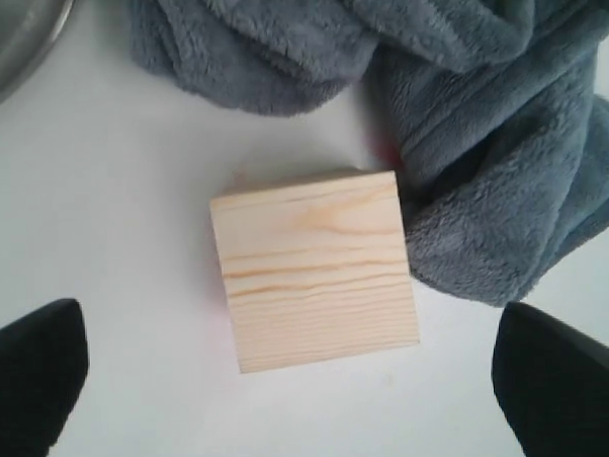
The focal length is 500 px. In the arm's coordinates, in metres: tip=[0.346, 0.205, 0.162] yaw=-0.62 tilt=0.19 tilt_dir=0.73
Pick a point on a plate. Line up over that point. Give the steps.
Plate: pixel (7, 34)
Spot straight below the gripper: (276, 270)
Offset right in the image ≈ -0.141 m
Offset up in the image ≈ 0.103 m
Image right, in the arm's axes = (cos(yaw), sin(yaw)) = (cos(-0.62), sin(-0.62)) = (0.814, -0.581)
Image up, in the arm's axes = (-sin(yaw), cos(yaw)) = (0.581, 0.814)
Move = offset right × image right + offset up × image up = -0.141 × (0.814, -0.581) + 0.103 × (0.581, 0.814) = (-0.055, 0.166) m
Target = tip + move = (0.346, 0.205) + (-0.055, 0.166) = (0.291, 0.371) m
Length of the move = √((-0.055)² + 0.166²) = 0.175 m
Lined up already (within 0.02 m)? 0.175 ≥ 0.02, so no
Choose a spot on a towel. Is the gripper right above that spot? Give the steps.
Towel: pixel (480, 85)
Spot straight below the gripper: (276, 270)
Offset right in the image ≈ 0.092 m
Offset up in the image ≈ 0.078 m
Image right, in the arm's axes = (cos(yaw), sin(yaw)) = (cos(-0.62), sin(-0.62)) = (0.814, -0.581)
Image up, in the arm's axes = (-sin(yaw), cos(yaw)) = (0.581, 0.814)
Move = offset right × image right + offset up × image up = 0.092 × (0.814, -0.581) + 0.078 × (0.581, 0.814) = (0.120, 0.010) m
Target = tip + move = (0.346, 0.205) + (0.120, 0.010) = (0.466, 0.215) m
Length of the move = √(0.120² + 0.010²) = 0.120 m
Lined up (within 0.02 m)? 0.120 ≥ 0.02, so no
